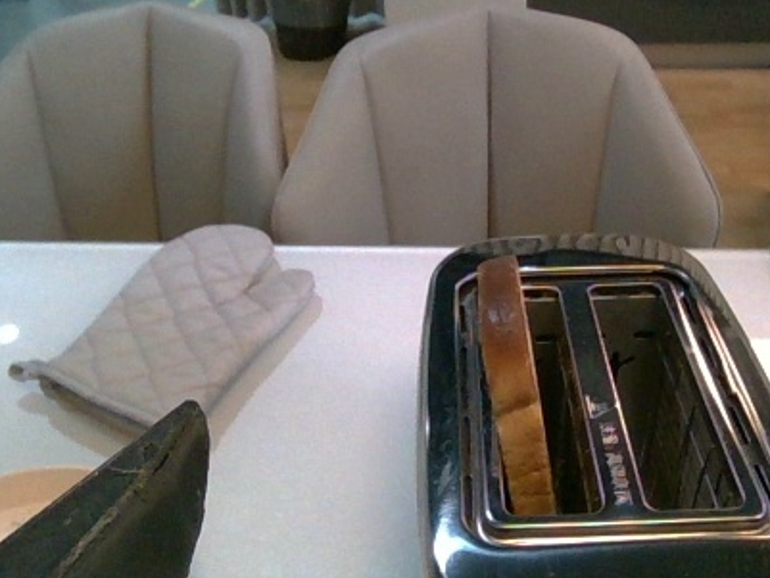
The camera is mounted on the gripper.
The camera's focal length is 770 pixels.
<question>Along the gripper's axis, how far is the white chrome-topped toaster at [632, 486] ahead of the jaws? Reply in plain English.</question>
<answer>Along the tool axis, the white chrome-topped toaster at [632, 486] sits beyond the tool tip by 131 millimetres.</answer>
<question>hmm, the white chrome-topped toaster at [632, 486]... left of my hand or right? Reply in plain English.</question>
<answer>The lateral correction needed for the white chrome-topped toaster at [632, 486] is to the right.</answer>
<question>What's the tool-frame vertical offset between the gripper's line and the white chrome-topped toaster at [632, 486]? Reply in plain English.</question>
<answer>According to the wrist camera, the white chrome-topped toaster at [632, 486] sits relative to the claw's center line at 147 millimetres down.</answer>
